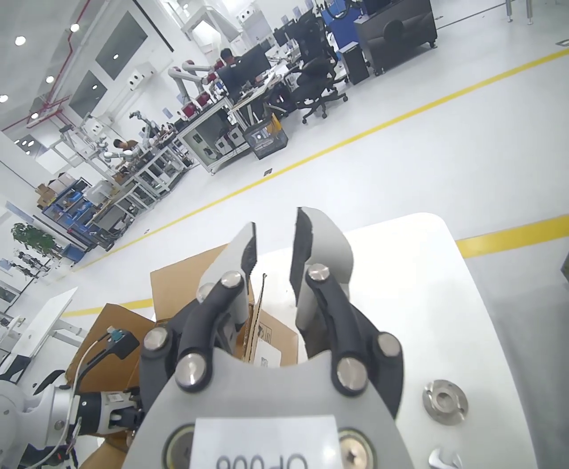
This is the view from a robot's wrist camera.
(1) At what distance from the camera does the point at (101, 375) appear? I need it in centimetres.
Solution: About 38 centimeters.
(2) At what distance from the camera does the point at (496, 204) appear? I need it in centimetres.
Solution: About 98 centimeters.
(3) At what distance from the camera does the point at (410, 12) appear? I need it in centimetres.
Solution: About 234 centimeters.
(4) At what distance from the camera does the point at (352, 70) appear? I need it in centimetres.
Solution: About 296 centimeters.
(5) At what distance from the camera does the point at (122, 92) appear? I need it in centimetres.
Solution: About 550 centimeters.
(6) At what distance from the camera does the point at (441, 167) appear? I need it in centimetres.
Solution: About 131 centimeters.
(7) Any idea how far the point at (122, 92) is from the point at (101, 375)? I need it in centimetres.
Solution: About 757 centimeters.
